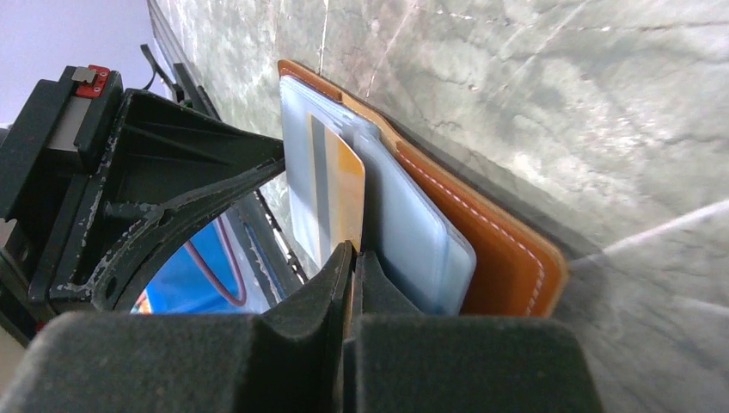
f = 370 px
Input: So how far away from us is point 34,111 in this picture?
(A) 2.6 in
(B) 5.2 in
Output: (B)
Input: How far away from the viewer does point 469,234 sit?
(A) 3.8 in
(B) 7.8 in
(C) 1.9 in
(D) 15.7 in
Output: (A)
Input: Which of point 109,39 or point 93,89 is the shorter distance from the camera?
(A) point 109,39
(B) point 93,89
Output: (B)
